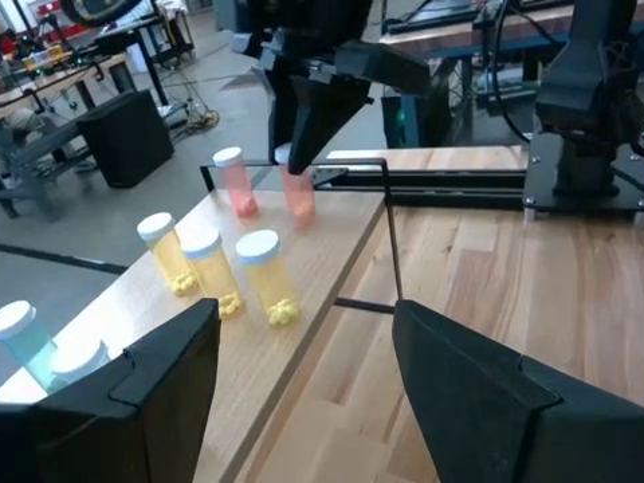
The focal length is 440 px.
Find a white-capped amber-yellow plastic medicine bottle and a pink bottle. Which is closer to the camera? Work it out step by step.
White-capped amber-yellow plastic medicine bottle: at (201, 243), depth: about 27.4 cm
Pink bottle: at (228, 161), depth: about 38.7 cm
Depths: 27.4 < 38.7
Closer to the camera: white-capped amber-yellow plastic medicine bottle
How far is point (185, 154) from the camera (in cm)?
347.3
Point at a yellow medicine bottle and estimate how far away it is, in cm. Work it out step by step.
Pixel: (259, 246)
Edge pixels: (253, 283), (287, 272)
Size in the image = sqrt((287 - 253)^2 + (283 - 272)^2) = 36 px
True size: about 2.2 cm
Depth = focal length * true size / size in the image = 440 * 2.2 / 36 = 26.9 cm
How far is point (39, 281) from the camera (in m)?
2.434
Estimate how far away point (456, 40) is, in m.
1.349
